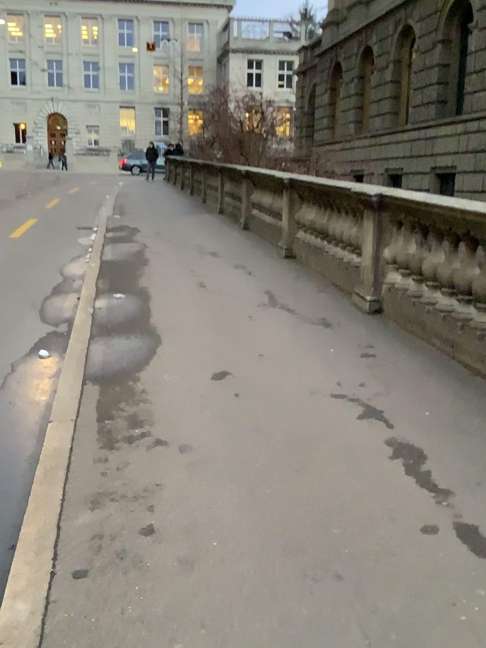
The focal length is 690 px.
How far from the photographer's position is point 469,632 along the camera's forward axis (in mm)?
2187

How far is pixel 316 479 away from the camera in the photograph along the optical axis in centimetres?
317

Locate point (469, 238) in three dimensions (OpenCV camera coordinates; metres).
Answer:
(1.53, -0.57, 4.65)

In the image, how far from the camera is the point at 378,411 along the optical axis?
3913mm

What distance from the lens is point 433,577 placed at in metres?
2.46

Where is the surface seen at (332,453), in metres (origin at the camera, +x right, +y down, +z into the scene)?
(0.45, 0.64, 3.42)

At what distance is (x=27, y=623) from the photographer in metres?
2.23

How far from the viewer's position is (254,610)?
7.52 ft

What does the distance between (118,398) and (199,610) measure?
6.64 ft

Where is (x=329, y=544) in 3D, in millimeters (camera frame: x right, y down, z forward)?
(332, 845, 2658)

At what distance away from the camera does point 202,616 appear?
88.8 inches

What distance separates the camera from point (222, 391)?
4.24 m

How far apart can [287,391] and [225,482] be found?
119 cm

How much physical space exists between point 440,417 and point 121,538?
1936mm

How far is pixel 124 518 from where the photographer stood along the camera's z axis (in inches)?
111
